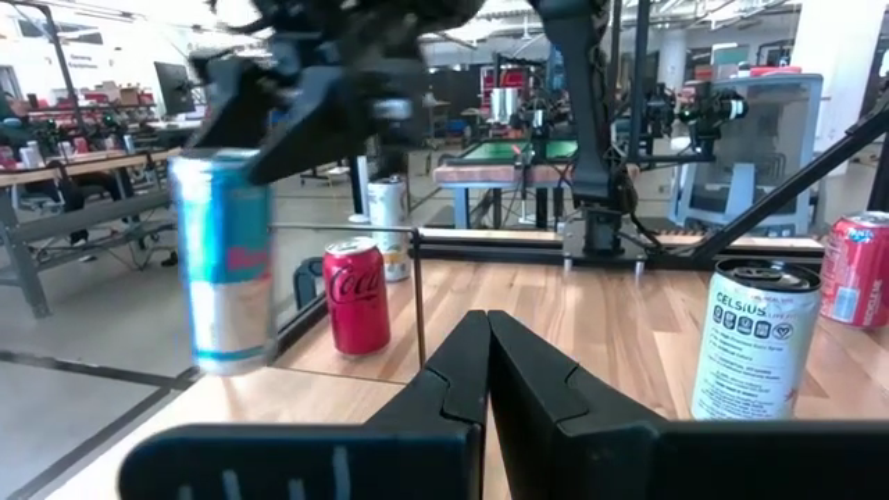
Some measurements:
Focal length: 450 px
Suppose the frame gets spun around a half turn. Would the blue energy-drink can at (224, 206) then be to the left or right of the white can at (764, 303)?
Right.
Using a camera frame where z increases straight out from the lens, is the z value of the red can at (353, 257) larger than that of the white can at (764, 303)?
Yes.
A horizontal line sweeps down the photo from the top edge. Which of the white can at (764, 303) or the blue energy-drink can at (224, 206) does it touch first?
The blue energy-drink can.
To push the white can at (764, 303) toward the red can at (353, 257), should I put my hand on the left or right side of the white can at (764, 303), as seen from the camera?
Right.
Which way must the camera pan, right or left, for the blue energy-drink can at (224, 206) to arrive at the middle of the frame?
Left.
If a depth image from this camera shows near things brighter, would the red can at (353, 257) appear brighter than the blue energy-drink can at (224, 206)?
No.
